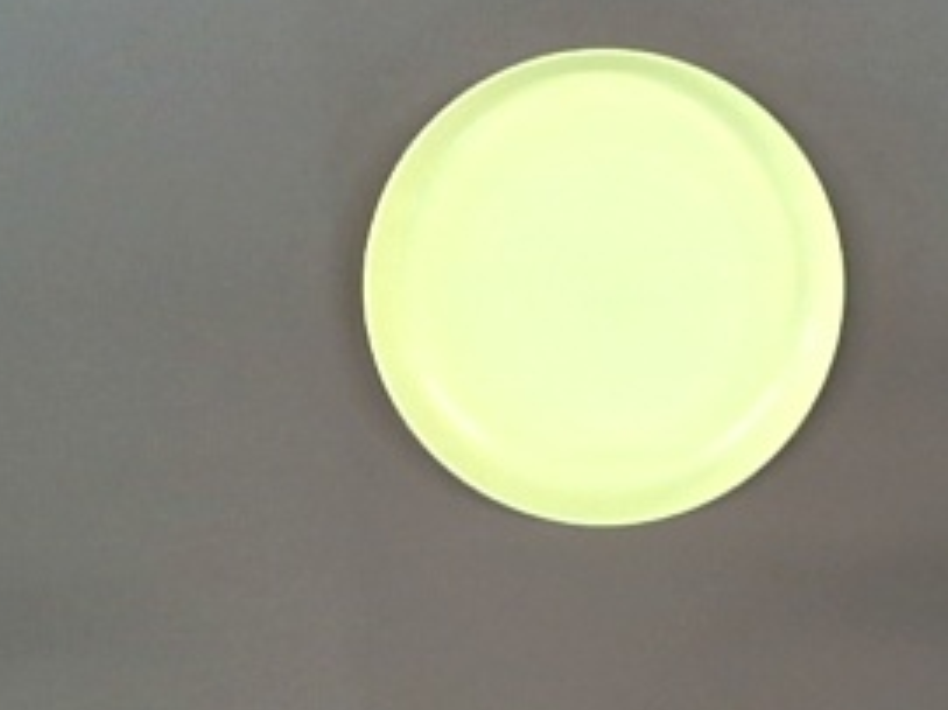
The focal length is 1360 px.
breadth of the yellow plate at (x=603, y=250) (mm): 185
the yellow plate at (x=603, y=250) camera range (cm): 53.3
